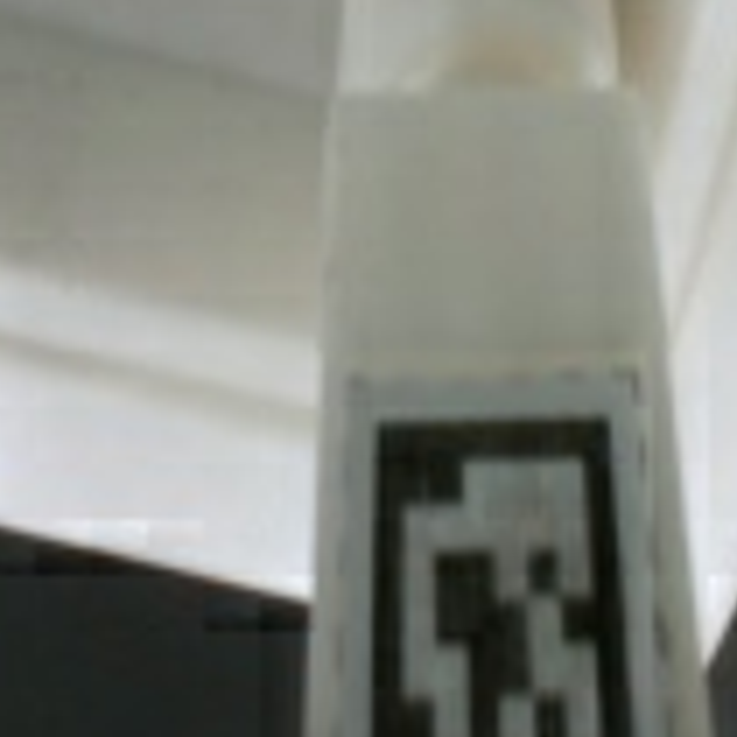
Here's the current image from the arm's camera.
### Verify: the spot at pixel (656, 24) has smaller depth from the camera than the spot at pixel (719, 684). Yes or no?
yes

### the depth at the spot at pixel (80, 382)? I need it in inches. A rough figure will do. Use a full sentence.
Looking through the camera, the spot at pixel (80, 382) is about 6 inches away.

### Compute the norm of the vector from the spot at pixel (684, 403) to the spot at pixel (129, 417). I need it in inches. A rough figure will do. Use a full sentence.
The actual distance between the spot at pixel (684, 403) and the spot at pixel (129, 417) is close to 3 inches.

